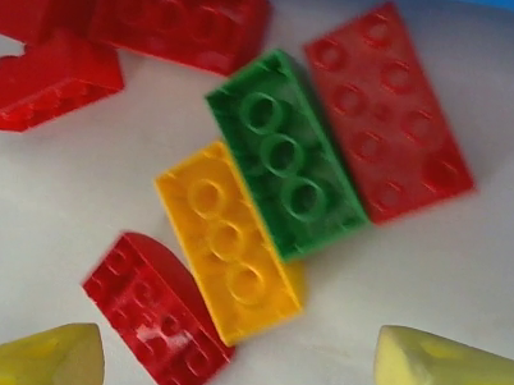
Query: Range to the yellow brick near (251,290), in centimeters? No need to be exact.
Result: 17 centimeters.
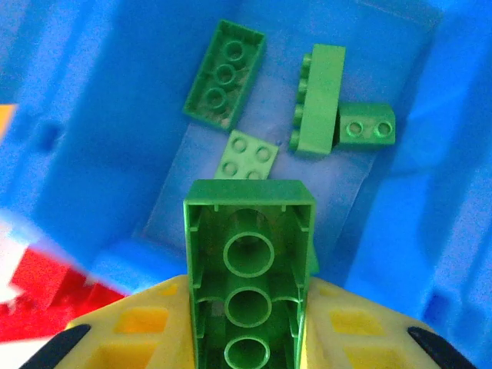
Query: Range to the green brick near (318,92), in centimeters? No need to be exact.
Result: 17 centimeters.
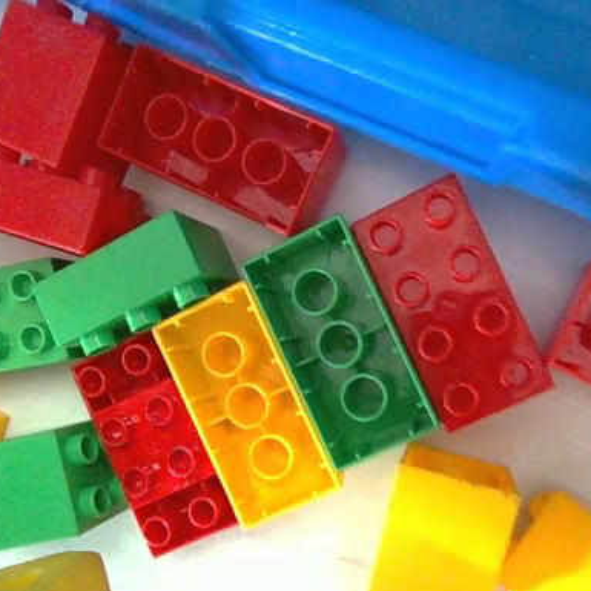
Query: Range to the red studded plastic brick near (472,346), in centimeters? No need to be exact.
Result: 16 centimeters.
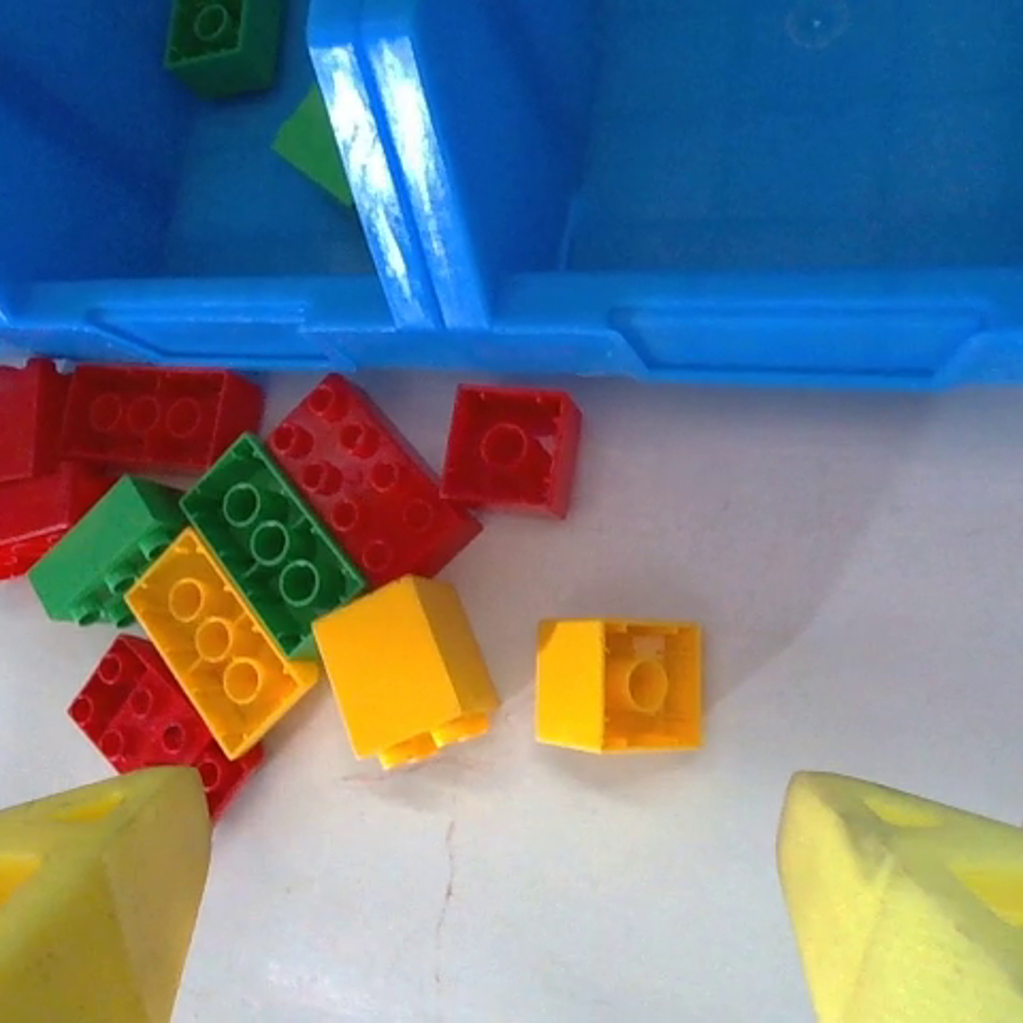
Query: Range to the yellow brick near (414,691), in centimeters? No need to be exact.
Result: 21 centimeters.
